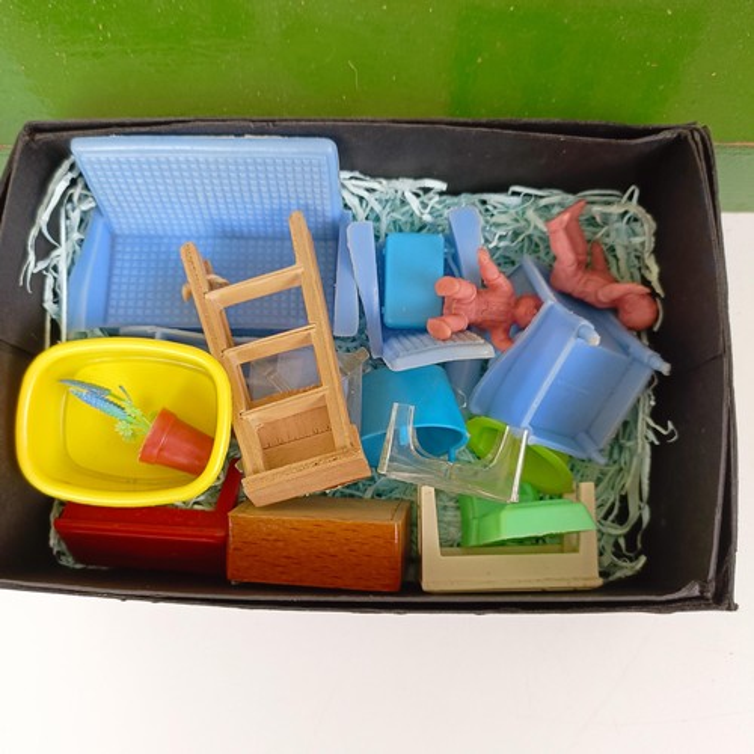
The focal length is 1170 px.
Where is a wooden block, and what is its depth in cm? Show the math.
Pixel: (320, 543)
Edges: (228, 543), (407, 543)
Size in pixels = 407 − 228 = 179 px
Actual size ≈ 5.0 cm
Distance from the camera = focal length × actual size / size in pixels = 1170 × 5.0 / 179 = 32.7 cm
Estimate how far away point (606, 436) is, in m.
0.349
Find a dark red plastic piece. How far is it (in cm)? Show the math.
Pixel: (151, 534)
Edges: (62, 539), (226, 530)
Size in pixels = √((226 − 62)² + (539 − 530)²) = 164 px
Actual size ≈ 4.7 cm
Distance from the camera = focal length × actual size / size in pixels = 1170 × 4.7 / 164 = 33.5 cm
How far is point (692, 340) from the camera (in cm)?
33.1
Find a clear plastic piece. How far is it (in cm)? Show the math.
Pixel: (457, 472)
Edges: (383, 447), (519, 477)
Size in pixels = √((519 − 383)² + (477 − 447)²) = 139 px
Actual size ≈ 4.0 cm
Distance from the camera = focal length × actual size / size in pixels = 1170 × 4.0 / 139 = 33.7 cm
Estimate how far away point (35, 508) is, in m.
0.350
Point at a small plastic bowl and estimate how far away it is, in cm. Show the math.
Pixel: (92, 436)
Edges: (15, 441), (229, 398)
Size in pixels = √((229 − 15)² + (441 − 398)²) = 218 px
Actual size ≈ 6.4 cm
Distance from the camera = focal length × actual size / size in pixels = 1170 × 6.4 / 218 = 34.3 cm
